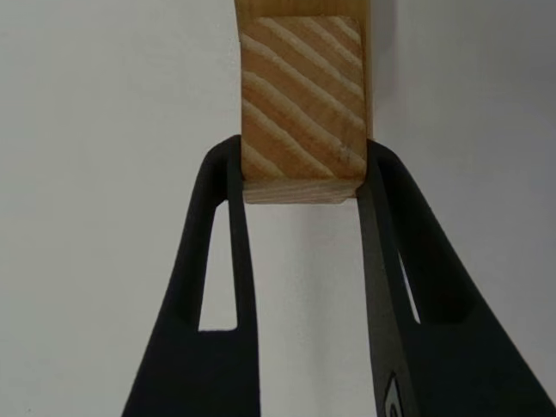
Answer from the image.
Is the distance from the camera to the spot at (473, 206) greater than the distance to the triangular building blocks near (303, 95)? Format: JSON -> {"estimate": true}
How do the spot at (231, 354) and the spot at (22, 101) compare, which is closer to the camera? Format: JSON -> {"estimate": "spot at (231, 354)"}
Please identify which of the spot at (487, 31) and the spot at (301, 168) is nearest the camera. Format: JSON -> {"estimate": "spot at (301, 168)"}
